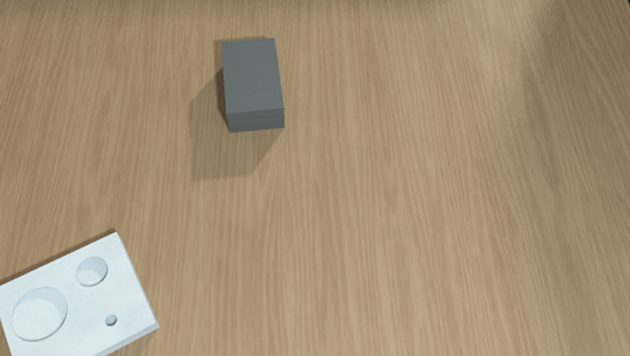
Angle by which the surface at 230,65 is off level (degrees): 0
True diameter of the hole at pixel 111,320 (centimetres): 0.9
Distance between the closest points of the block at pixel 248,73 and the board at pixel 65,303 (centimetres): 13.4
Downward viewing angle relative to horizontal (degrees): 62
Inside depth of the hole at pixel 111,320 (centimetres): 0.6
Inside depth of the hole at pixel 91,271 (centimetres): 0.6
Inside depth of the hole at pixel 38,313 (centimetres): 0.5
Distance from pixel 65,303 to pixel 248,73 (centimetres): 24.6
